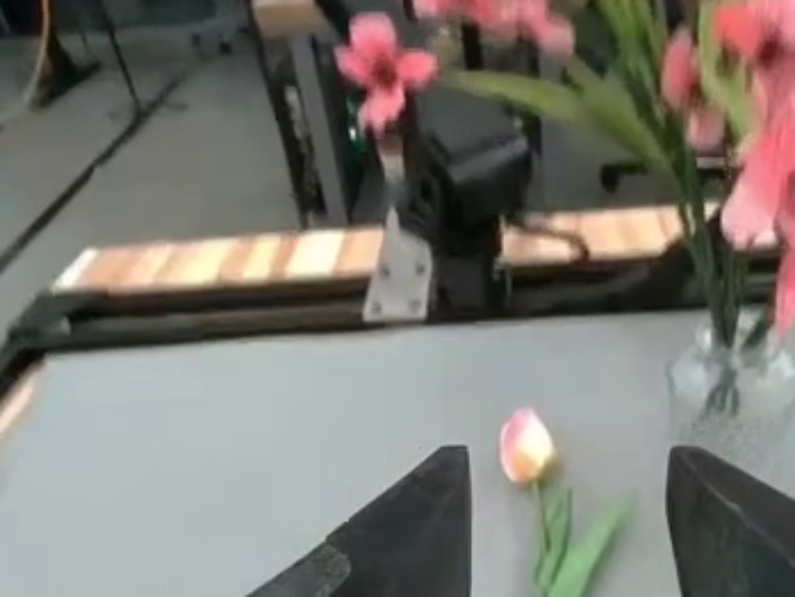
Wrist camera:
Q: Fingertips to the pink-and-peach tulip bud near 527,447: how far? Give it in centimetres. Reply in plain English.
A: Right now, the pink-and-peach tulip bud near 527,447 is 33.2 cm from the gripper tips.
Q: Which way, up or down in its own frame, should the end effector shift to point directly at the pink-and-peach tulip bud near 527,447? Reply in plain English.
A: To aim directly at the pink-and-peach tulip bud near 527,447, the end effector must shift, in its own frame, down.
